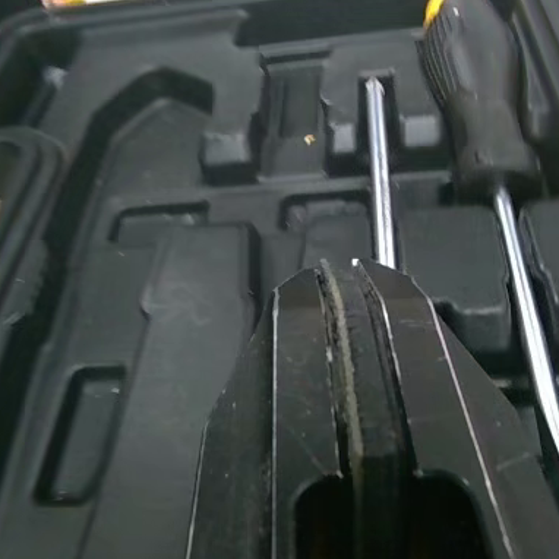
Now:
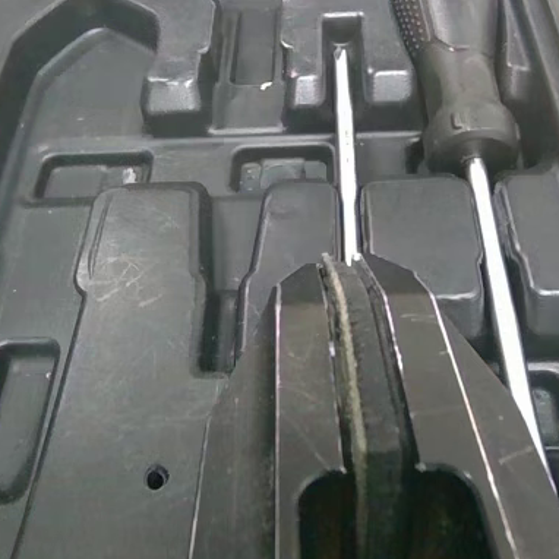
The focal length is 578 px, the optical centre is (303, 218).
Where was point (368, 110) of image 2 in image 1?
[401, 153]
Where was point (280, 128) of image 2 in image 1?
[322, 173]
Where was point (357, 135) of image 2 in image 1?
[392, 176]
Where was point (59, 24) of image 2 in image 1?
[131, 96]
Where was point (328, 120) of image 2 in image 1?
[365, 164]
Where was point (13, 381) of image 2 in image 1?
[85, 401]
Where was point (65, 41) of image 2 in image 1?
[135, 111]
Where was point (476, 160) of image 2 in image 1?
[501, 191]
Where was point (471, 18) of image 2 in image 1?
[492, 69]
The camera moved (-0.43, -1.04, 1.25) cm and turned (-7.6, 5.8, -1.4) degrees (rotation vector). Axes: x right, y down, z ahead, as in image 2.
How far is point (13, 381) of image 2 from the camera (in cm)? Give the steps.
In image 1: (85, 401)
Lens distortion: small
Without the rotation = (85, 401) rotated by (7.6, -5.8, 1.4) degrees = (20, 320)
Parallax in y = 320 − 381 = -61 px
Pixels from centre = 320 − 218 = 102 px
Depth = (focal length × move down − pixels from centre × move ahead) / parallax = (578 × (-1.04) − 102 × 1.25) / (-61) = (-601.12 − 127.5) / (-61) = -728.62 / (-61) = 11.9 cm
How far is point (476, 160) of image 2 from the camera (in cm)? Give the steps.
In image 1: (501, 191)
Lens distortion: small
Without the rotation = (501, 191) rotated by (7.6, -5.8, 1.4) degrees = (441, 119)
Parallax in y = 119 − 160 = -41 px
Pixels from centre = 119 − 218 = -99 px
Depth = (focal length × move down − pixels from centre × move ahead) / parallax = (578 × (-1.04) − (-99) × 1.25) / (-41) = (-601.12 − (-123.75)) / (-41) = -477.37 / (-41) = 11.6 cm
